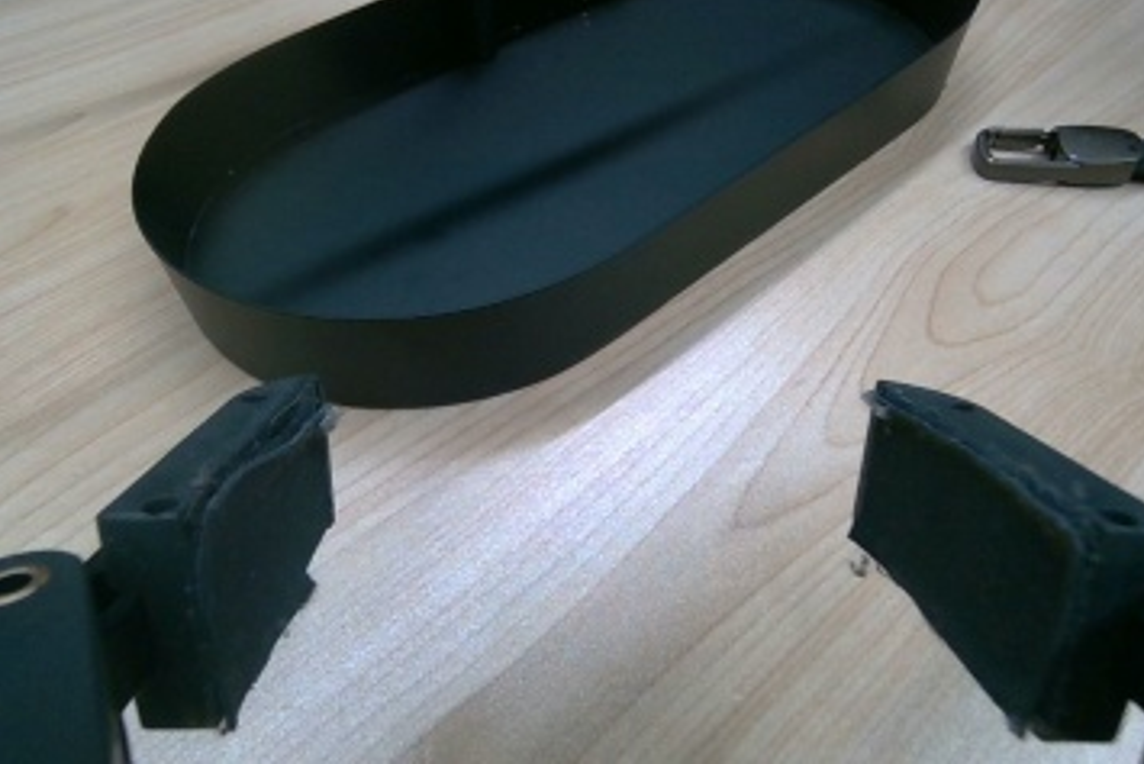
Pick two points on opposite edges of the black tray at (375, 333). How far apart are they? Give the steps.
True size ≈ 18.6 cm
Edge pixels: (133, 199), (810, 199)
Apparent size = 810 - 133 = 677 px
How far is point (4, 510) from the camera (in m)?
0.156
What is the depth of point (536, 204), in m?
0.214
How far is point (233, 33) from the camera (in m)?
0.310
